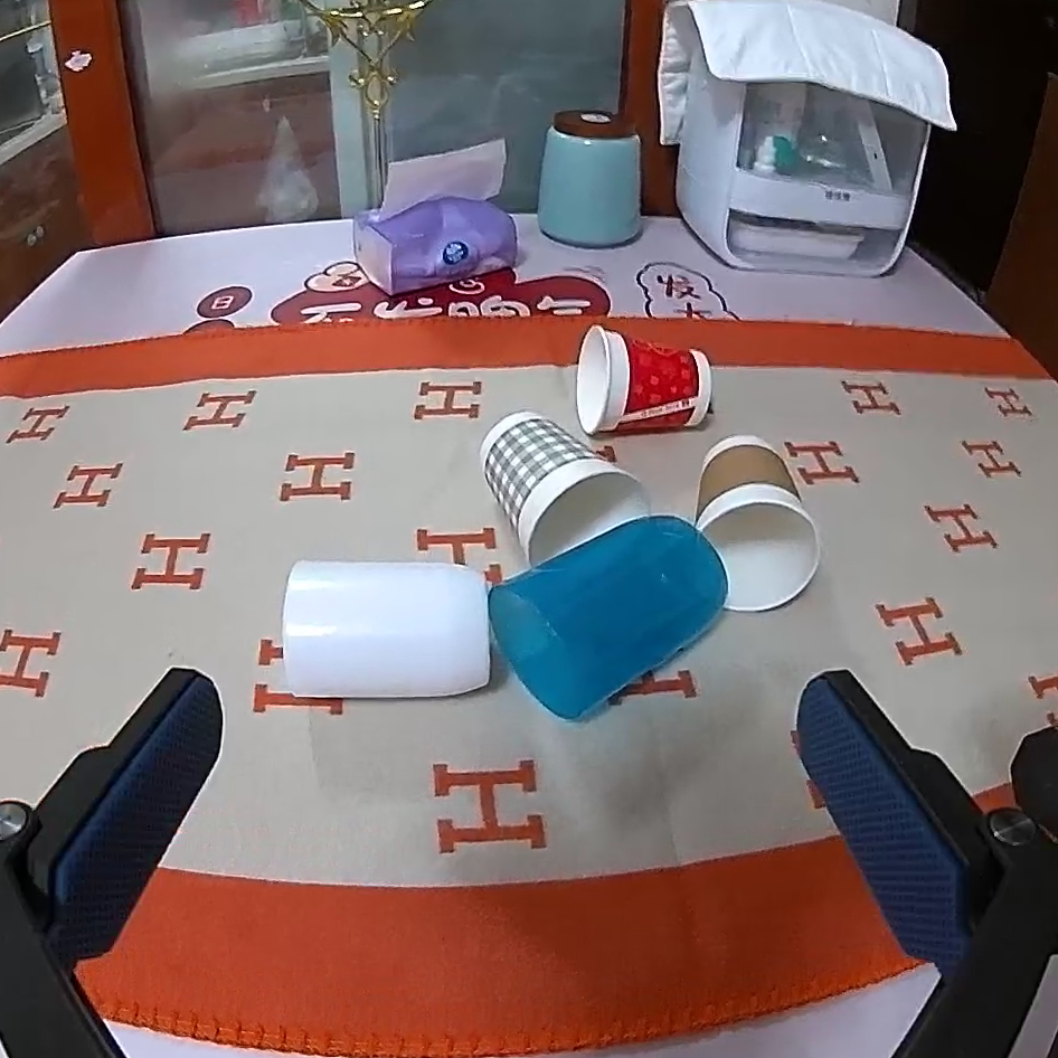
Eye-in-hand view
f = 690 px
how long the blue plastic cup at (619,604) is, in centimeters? 11.3
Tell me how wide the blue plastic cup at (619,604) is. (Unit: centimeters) 6.9
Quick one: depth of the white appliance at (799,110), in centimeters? 58.1
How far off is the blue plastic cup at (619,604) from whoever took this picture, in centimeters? 30.2
